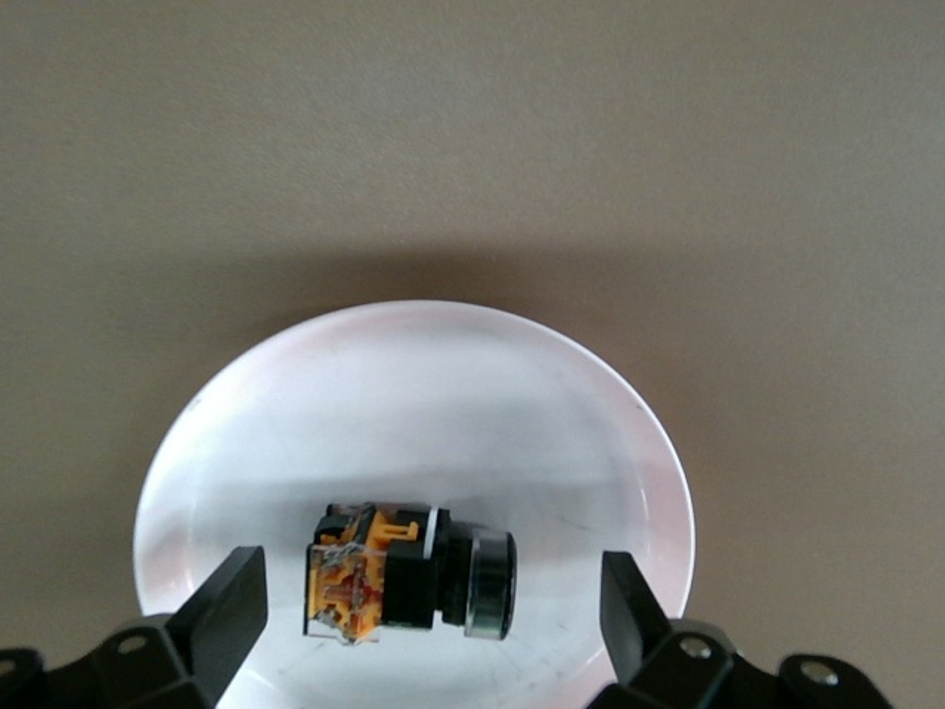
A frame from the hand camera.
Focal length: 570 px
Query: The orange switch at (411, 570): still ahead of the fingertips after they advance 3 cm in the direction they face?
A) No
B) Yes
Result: A) No
